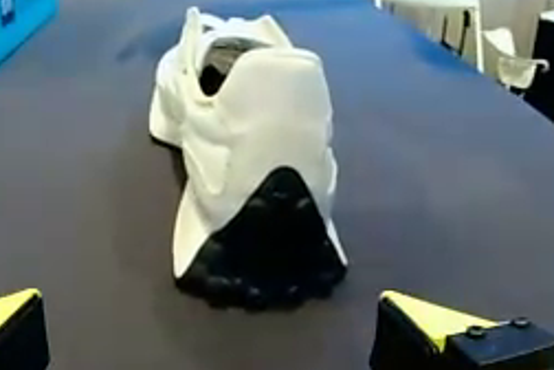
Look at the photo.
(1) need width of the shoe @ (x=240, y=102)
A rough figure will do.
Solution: Around 7 cm
